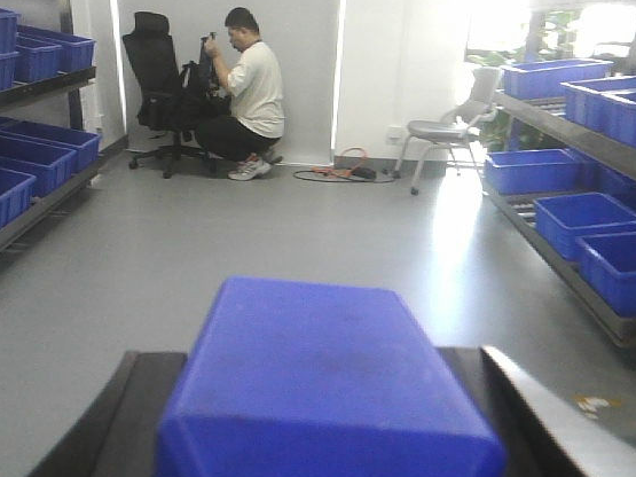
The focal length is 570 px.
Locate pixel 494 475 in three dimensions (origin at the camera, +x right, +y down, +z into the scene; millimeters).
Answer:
(20, 28, 67)

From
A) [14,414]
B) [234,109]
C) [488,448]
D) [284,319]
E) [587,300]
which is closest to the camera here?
[488,448]

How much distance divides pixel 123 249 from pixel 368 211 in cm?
145.2

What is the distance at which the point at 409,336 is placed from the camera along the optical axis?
0.094 metres

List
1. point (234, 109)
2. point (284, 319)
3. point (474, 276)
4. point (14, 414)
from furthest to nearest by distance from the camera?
point (234, 109) → point (474, 276) → point (14, 414) → point (284, 319)

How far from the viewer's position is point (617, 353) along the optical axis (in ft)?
6.805

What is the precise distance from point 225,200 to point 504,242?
1654 millimetres

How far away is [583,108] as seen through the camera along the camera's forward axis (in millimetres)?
2222

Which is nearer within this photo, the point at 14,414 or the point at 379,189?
the point at 14,414

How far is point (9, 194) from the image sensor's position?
229.6 centimetres

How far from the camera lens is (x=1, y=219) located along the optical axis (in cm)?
228.0

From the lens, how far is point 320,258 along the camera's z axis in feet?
9.000

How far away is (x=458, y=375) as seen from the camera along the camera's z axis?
9.4cm

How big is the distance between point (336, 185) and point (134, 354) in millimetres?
3871

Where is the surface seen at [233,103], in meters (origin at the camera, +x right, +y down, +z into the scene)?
(-0.575, -0.916, 3.831)

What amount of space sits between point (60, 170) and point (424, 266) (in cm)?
185.0

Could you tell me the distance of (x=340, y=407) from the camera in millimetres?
72

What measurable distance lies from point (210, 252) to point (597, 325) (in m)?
1.704

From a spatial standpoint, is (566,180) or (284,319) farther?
(566,180)

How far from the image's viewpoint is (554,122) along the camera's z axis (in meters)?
2.517

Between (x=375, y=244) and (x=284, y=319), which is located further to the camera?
(x=375, y=244)

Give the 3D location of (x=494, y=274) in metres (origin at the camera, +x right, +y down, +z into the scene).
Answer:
(0.827, 0.169, 2.680)

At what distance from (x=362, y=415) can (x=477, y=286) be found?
101.88 inches
